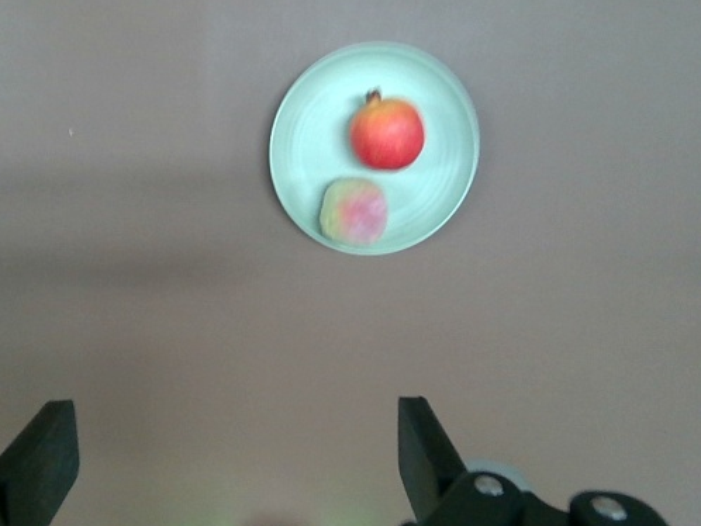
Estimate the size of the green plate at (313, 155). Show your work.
Actual size ≈ 23.2 cm
Edges: (374, 42), (374, 253)
Size in pixels = 253 − 42 = 211 px
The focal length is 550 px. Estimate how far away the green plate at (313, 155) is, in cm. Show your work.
Distance = focal length × actual size / size in pixels = 550 × 23.2 / 211 = 60.5 cm
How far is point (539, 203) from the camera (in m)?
0.622
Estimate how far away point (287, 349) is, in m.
0.659
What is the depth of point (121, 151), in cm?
61.6
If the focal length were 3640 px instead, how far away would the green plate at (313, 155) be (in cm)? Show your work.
Distance = focal length × actual size / size in pixels = 3640 × 23.2 / 211 = 400.2 cm
